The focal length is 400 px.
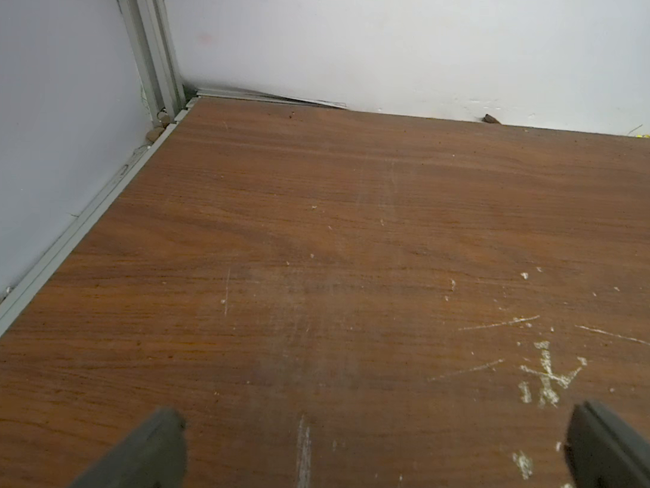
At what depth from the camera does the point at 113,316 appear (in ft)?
0.839

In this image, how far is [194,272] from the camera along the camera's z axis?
27.7 cm

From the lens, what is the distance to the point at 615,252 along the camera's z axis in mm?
280

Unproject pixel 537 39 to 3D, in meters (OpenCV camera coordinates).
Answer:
(0.221, -0.198, 0.377)

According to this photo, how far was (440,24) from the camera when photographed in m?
0.386

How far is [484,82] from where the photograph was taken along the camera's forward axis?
412mm

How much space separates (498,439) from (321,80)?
1.220 feet

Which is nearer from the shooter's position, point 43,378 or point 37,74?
point 43,378

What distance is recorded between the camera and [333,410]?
8.43 inches

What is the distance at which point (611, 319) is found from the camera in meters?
0.243

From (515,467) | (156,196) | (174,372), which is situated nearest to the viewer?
(515,467)

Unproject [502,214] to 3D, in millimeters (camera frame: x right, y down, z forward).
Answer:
(144, -23, 310)

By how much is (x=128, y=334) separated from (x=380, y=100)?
0.332 m

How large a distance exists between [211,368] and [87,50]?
1.002 ft

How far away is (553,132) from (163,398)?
0.410 metres

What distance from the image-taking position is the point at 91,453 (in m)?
0.206

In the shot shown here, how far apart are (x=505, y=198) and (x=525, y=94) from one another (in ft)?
0.535

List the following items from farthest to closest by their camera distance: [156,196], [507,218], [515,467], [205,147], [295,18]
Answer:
[295,18]
[205,147]
[156,196]
[507,218]
[515,467]

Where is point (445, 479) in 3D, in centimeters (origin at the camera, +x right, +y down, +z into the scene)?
(5.6, 9.9, 19.1)

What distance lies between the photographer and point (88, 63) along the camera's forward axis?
1.231ft

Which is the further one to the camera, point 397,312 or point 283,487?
point 397,312

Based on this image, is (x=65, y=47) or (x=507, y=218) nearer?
(x=507, y=218)

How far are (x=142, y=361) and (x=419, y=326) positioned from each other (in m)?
0.155
